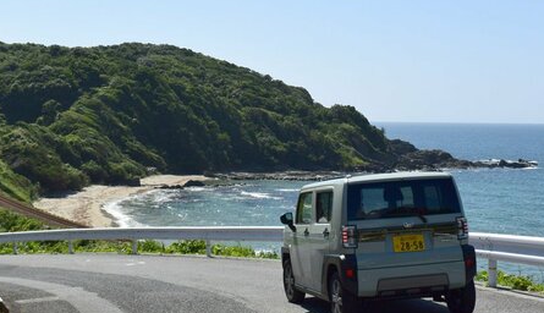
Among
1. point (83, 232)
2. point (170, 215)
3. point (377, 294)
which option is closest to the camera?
point (377, 294)

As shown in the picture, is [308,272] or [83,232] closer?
[308,272]

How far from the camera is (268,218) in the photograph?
7833cm

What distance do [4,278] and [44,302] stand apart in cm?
552

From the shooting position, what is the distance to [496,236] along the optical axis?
12.8 m

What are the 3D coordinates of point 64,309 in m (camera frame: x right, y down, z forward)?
(-3.36, 2.48, 13.02)

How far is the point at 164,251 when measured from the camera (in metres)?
25.8

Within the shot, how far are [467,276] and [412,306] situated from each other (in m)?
1.77

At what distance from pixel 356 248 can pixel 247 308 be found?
2.87 meters

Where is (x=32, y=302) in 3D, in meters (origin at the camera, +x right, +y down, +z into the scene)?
(-4.17, 2.54, 14.01)

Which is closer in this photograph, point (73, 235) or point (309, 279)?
point (309, 279)

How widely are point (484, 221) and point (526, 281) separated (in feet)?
200

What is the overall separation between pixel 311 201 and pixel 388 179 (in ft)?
5.43

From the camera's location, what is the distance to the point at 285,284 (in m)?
12.5

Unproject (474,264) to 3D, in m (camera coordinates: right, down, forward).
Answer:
(2.50, 1.33, 9.78)

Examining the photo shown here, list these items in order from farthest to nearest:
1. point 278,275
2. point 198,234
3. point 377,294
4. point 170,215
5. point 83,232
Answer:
point 170,215 > point 83,232 > point 198,234 > point 278,275 > point 377,294

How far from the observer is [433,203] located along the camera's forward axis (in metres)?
9.79

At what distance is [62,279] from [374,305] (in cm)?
911

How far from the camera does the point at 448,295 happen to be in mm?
10052

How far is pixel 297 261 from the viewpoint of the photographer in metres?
11.6

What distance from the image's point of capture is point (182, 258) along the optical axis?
73.2ft

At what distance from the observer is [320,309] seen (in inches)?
452
